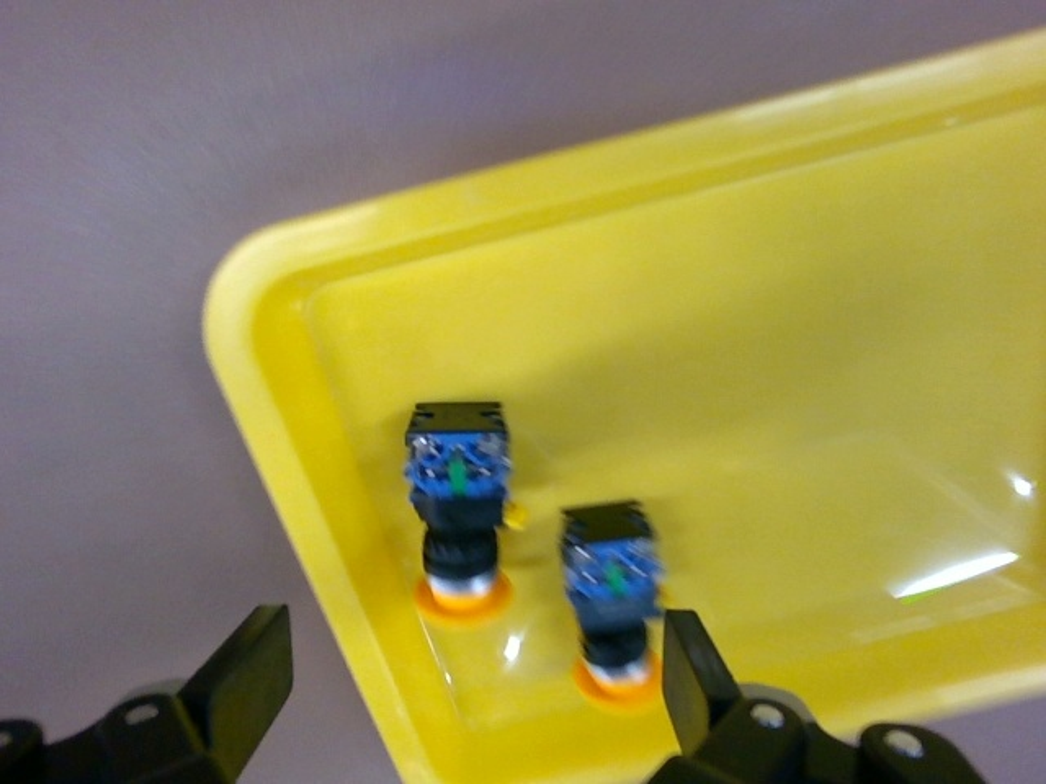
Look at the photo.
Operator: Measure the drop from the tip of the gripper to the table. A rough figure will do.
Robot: The tips are 9 cm up.
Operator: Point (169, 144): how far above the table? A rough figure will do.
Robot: Its height is 0 cm.
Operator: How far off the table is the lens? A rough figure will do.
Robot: The camera is at 22 cm.
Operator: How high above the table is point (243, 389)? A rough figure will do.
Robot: Its height is 3 cm.
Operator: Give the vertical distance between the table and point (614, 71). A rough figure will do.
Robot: It's 0 cm up.
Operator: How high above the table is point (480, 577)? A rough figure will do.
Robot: It's 3 cm up.
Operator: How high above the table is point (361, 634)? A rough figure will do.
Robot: It's 3 cm up.
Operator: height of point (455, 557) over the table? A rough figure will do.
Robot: It's 3 cm up.
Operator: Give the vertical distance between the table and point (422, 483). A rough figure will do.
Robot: It's 3 cm up.
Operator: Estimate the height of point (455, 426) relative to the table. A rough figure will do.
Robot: It's 2 cm up.
